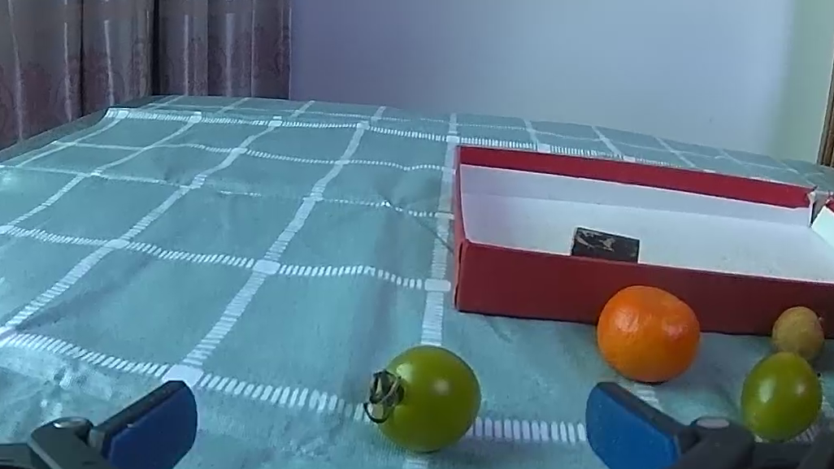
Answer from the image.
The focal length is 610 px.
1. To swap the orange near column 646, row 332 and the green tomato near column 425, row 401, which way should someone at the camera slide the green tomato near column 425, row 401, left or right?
right
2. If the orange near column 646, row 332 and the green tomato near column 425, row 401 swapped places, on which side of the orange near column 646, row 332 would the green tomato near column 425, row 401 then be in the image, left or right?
right
